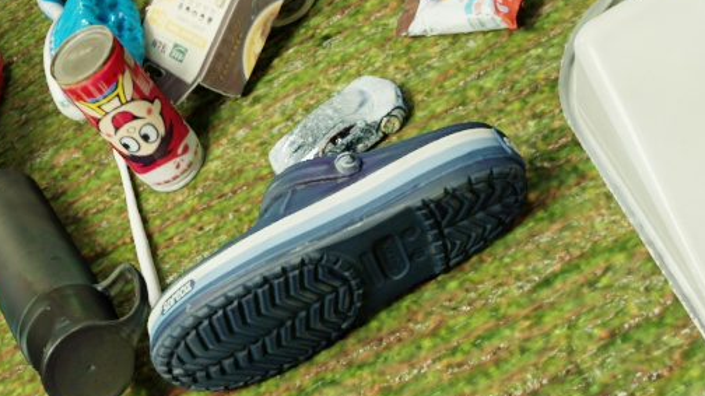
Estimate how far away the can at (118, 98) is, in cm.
92.5
